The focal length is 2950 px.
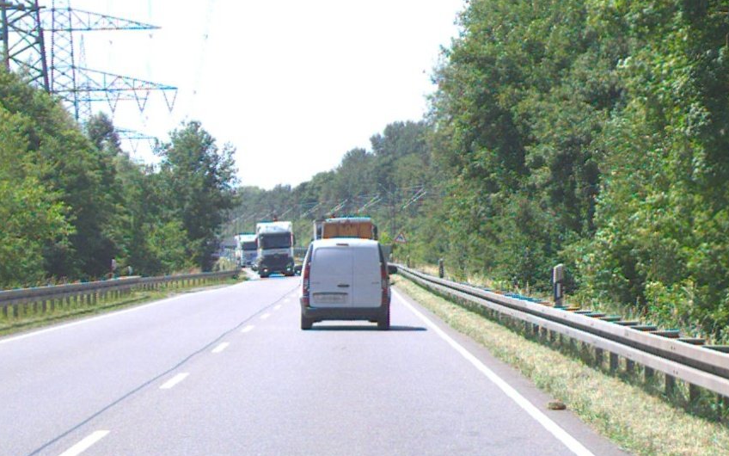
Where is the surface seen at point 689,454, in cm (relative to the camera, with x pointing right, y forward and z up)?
(230, 2083, -159)

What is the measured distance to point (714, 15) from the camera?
4123cm

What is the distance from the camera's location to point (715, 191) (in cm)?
5250

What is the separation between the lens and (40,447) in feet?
71.8

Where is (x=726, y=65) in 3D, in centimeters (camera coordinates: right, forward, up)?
(531, 4322, 236)

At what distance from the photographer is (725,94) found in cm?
4332

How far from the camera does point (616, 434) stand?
2386 centimetres

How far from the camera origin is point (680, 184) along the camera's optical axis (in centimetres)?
5829

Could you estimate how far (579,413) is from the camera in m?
26.5

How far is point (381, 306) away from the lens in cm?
5581

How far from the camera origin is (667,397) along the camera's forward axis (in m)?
27.1
